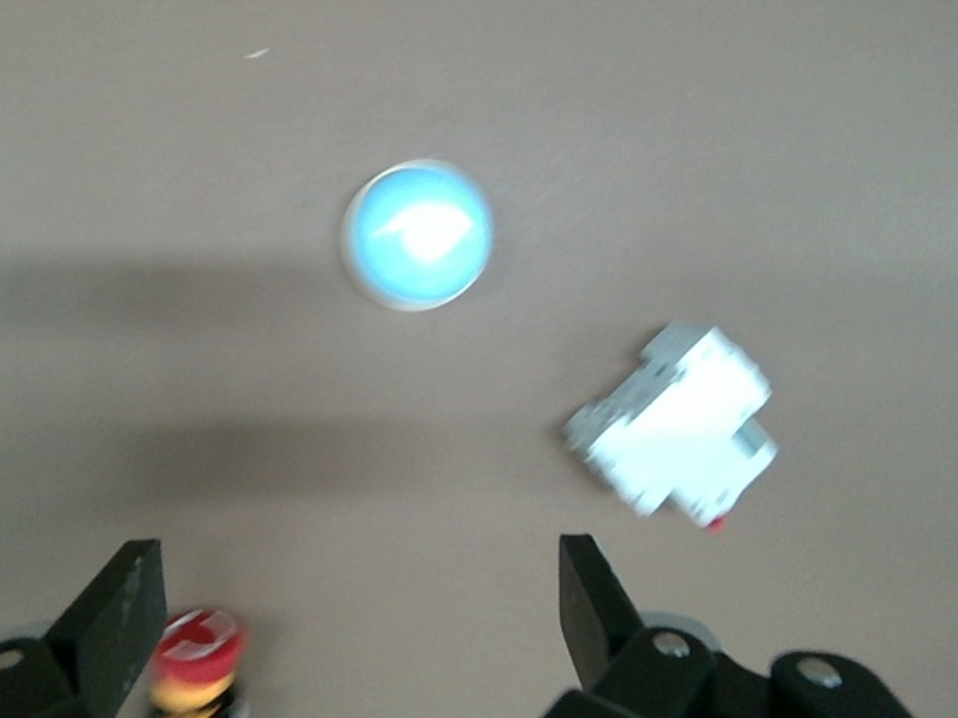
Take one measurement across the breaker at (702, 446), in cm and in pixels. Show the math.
Actual size ≈ 6.9 cm
Endpoints: (629, 374), (745, 489)
Apparent size = √((745 - 629)² + (489 - 374)²) = 163 px
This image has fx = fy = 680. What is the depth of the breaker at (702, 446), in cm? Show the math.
Distance = focal length · actual size / apparent size = 680 · 6.9 / 163 = 28.8 cm
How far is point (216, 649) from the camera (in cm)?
28.5
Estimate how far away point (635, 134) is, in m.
0.314
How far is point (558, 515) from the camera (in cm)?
32.3
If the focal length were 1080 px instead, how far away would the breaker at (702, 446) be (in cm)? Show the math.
Distance = focal length · actual size / apparent size = 1080 · 6.9 / 163 = 45.7 cm
